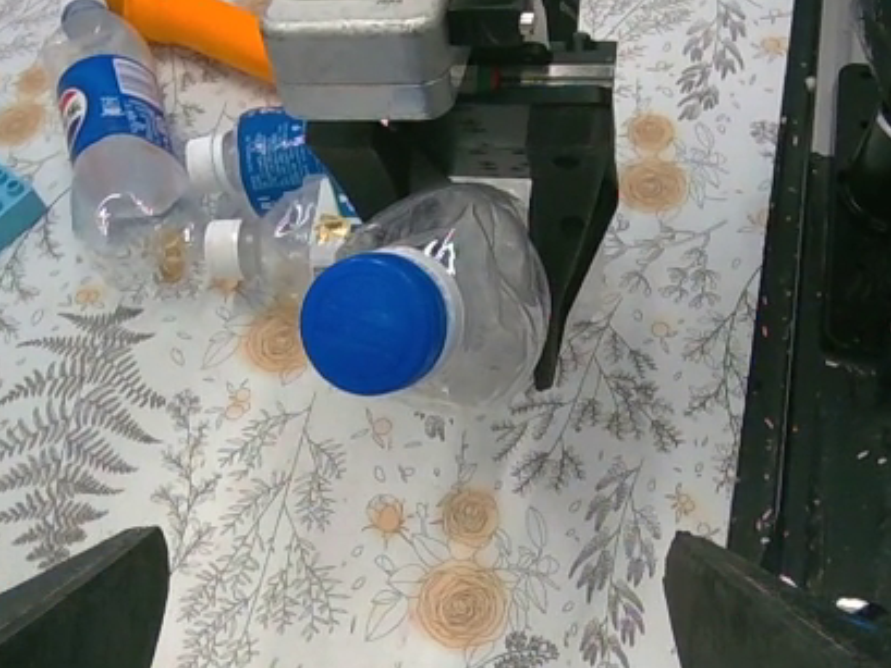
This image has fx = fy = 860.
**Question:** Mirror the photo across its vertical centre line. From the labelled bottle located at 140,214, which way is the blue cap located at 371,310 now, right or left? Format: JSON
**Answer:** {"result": "left"}

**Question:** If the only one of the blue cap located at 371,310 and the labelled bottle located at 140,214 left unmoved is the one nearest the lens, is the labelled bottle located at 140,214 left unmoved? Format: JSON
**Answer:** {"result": "no"}

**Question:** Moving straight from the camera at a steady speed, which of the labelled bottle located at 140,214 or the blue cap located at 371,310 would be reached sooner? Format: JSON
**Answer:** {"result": "the blue cap"}

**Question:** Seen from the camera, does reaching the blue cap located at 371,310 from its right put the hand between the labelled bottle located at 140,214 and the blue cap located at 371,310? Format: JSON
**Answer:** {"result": "no"}

